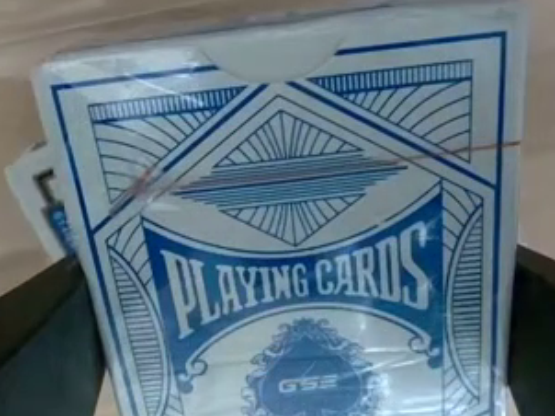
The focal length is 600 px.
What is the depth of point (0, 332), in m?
0.072
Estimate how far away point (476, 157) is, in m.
0.083
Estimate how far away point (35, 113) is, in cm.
13.0
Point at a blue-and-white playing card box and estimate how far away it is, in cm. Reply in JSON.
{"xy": [289, 157], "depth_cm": 8.3}
